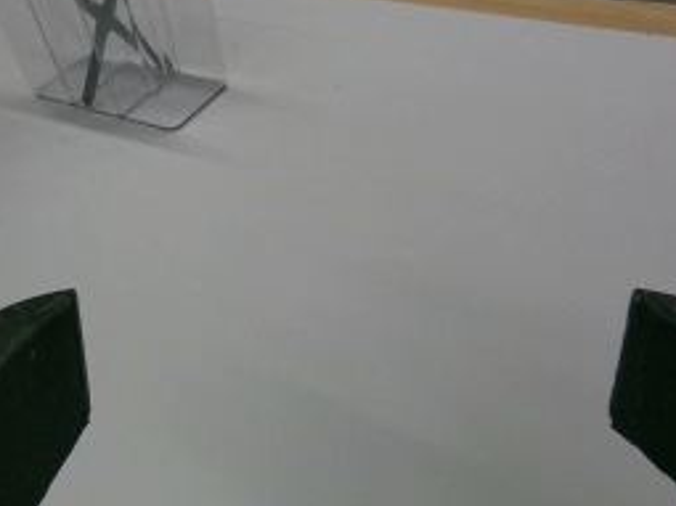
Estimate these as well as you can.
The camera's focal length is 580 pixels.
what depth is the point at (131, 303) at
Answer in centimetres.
24.3 centimetres

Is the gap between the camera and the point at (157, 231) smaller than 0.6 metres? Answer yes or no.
yes

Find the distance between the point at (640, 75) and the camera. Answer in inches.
13.6 inches

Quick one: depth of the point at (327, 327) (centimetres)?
23.0 centimetres

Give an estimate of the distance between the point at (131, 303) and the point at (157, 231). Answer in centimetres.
4.5 centimetres

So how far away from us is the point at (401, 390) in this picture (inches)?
8.2 inches

